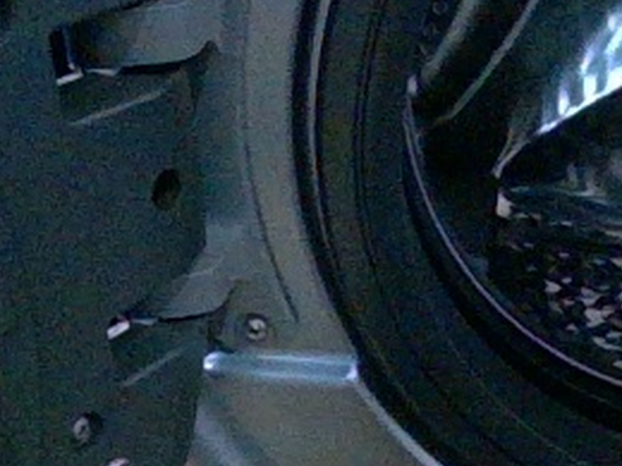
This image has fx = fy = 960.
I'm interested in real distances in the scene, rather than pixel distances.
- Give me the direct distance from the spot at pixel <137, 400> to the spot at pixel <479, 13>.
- Roughly 51.5 centimetres
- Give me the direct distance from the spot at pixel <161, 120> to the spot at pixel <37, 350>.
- Roughly 7.1 centimetres
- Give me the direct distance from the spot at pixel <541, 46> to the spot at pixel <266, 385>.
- Roughly 47.6 centimetres
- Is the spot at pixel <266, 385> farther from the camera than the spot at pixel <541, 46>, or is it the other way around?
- The spot at pixel <541, 46>
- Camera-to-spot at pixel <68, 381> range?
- Roughly 27.0 centimetres
